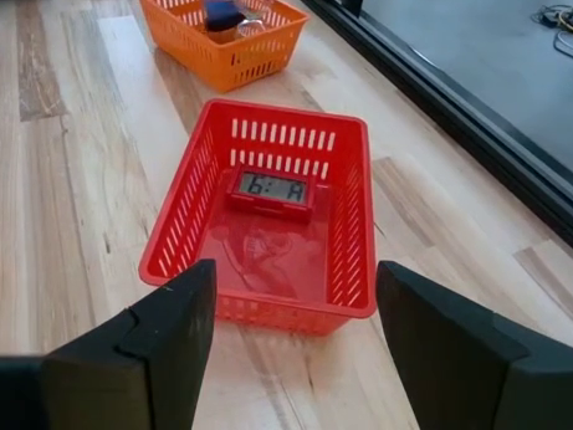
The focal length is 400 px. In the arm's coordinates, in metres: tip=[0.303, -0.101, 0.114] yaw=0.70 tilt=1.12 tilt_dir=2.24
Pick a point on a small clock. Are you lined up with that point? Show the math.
Small clock: pixel (271, 190)
Going straight down, the gripper lands at: (263, 420)
Gap right in the image ~ 0.004 m
Gap up in the image ~ 0.147 m
Image right, in the arm's axes = (cos(yaw), sin(yaw)) = (cos(0.70), sin(0.70)) = (0.765, 0.644)
Image up, in the arm's axes = (-sin(yaw), cos(yaw)) = (-0.644, 0.765)
Move = gap right * image right + gap up * image up = 0.004 * (0.765, 0.644) + 0.147 * (-0.644, 0.765) = (-0.092, 0.115) m
New position = tip + move = (0.303, -0.101) + (-0.092, 0.115) = (0.211, 0.014) m
Distance to move = sqrt((-0.092)**2 + 0.115**2) = 0.147 m
Lined up (within 0.02 m)? 0.147 >= 0.02, so no
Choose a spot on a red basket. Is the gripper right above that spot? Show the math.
Red basket: pixel (187, 219)
Going straight down, the gripper lands at: (263, 420)
Gap right in the image ~ -0.049 m
Gap up in the image ~ 0.100 m
Image right, in the arm's axes = (cos(yaw), sin(yaw)) = (cos(0.70), sin(0.70)) = (0.765, 0.644)
Image up, in the arm's axes = (-sin(yaw), cos(yaw)) = (-0.644, 0.765)
Move = gap right * image right + gap up * image up = -0.049 * (0.765, 0.644) + 0.100 * (-0.644, 0.765) = (-0.102, 0.045) m
New position = tip + move = (0.303, -0.101) + (-0.102, 0.045) = (0.201, -0.056) m
Distance to move = sqrt((-0.102)**2 + 0.045**2) = 0.111 m
Lined up (within 0.02 m)? 0.111 >= 0.02, so no
